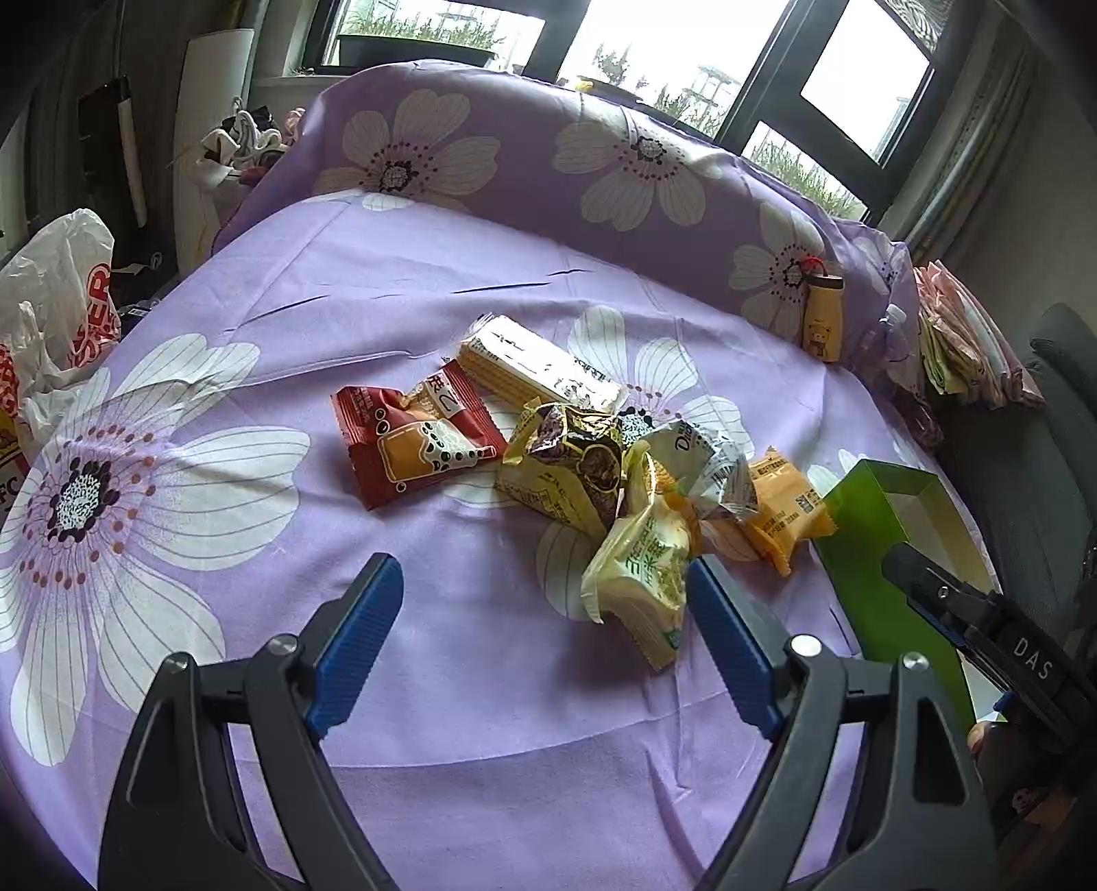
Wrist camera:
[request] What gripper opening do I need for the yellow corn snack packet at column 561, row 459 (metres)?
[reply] 0.056 metres
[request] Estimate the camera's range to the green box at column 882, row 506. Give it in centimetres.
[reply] 21.3 centimetres
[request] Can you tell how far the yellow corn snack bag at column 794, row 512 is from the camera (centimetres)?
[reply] 23.2 centimetres
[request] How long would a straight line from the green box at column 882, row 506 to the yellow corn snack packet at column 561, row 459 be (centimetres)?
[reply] 22.2 centimetres
